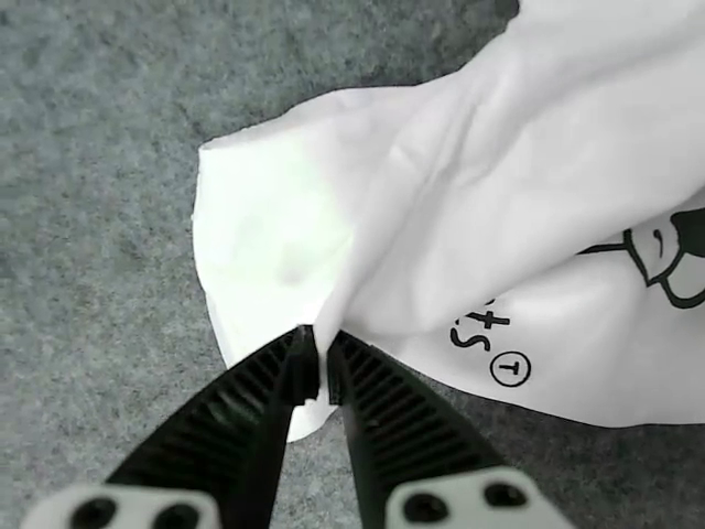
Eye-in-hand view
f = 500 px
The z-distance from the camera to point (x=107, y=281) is 0.177 m.
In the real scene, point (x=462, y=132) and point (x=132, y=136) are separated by 0.104 m, point to point.
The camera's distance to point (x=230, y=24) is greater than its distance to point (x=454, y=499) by 0.079 m.
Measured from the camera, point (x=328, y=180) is 0.148 m away.
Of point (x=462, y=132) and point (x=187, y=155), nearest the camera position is point (x=462, y=132).
